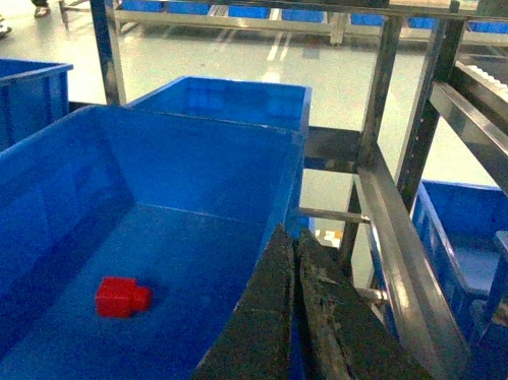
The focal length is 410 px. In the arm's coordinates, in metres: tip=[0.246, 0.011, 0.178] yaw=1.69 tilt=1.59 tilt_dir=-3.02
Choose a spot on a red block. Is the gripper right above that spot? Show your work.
Red block: at (121, 297)
Spot straight below the gripper: below the picture
Error right in the picture ~ -0.154 m
Error up in the picture ~ 0.234 m
Picture right, in the arm's axes = (cos(yaw), sin(yaw)) = (cos(1.69), sin(1.69)) = (-0.119, 0.993)
Picture up, in the arm's axes = (-sin(yaw), cos(yaw)) = (-0.993, -0.119)
Move = error right * picture right + error up * picture up = -0.154 * (-0.119, 0.993) + 0.234 * (-0.993, -0.119) = (-0.214, -0.181) m
Target = tip + move = (0.246, 0.011) + (-0.214, -0.181) = (0.032, -0.170) m
Distance to move = sqrt((-0.214)**2 + (-0.181)**2) = 0.280 m
Lined up (within 0.02 m)? 0.280 >= 0.02, so no
